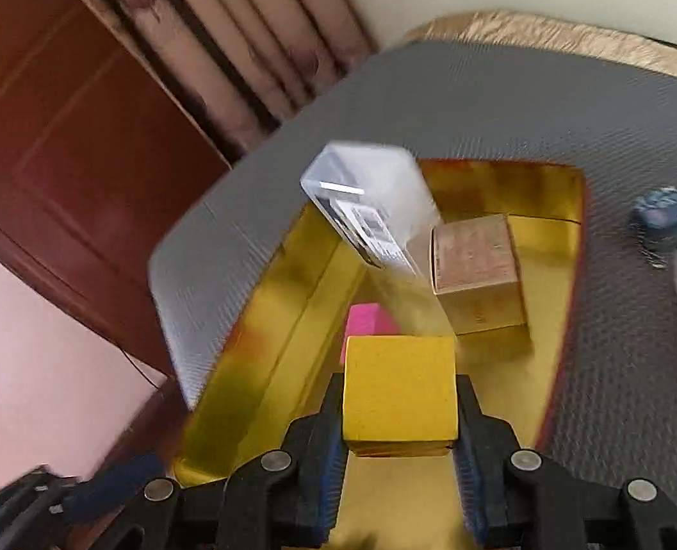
[request] I want to know how far the yellow block located at (399, 394) is from the camera.
[reply] 106 millimeters
[request] I want to know how far the spot at (142, 414) is from the camera.
[reply] 1175 millimeters
[request] I want to know how far the spot at (77, 320) is from the camera.
[reply] 873 millimeters
[request] I want to know how far the spot at (535, 156) is from the camera.
[reply] 269 millimeters
[request] I want to know how far the spot at (474, 174) is from the camera.
[reply] 222 millimeters
[request] I want to know how far the spot at (351, 149) is from the camera.
[reply] 210 millimeters
[request] What's the distance from my viewpoint to the spot at (483, 155)?
[reply] 296 millimeters
